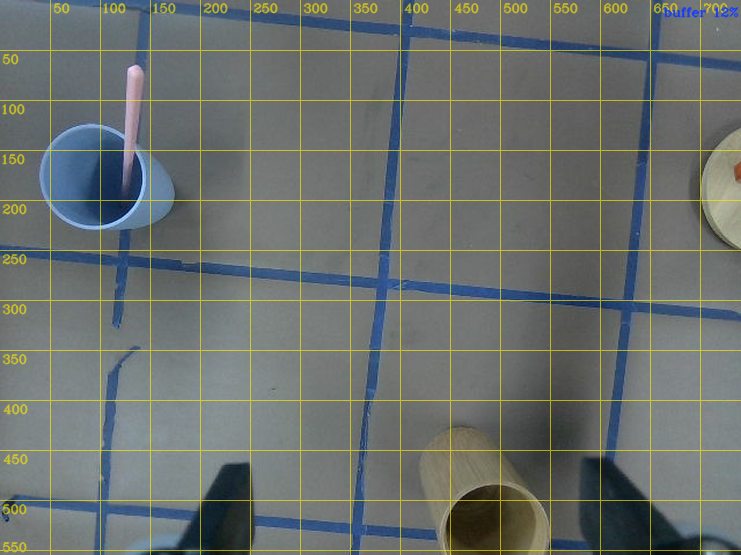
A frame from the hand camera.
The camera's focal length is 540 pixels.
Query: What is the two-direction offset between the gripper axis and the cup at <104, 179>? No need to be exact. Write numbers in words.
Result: two hundred fifty-five millimetres to the left and one hundred sixteen millimetres up
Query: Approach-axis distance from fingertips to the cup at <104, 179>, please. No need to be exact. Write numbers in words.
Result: three hundred thirty-three millimetres
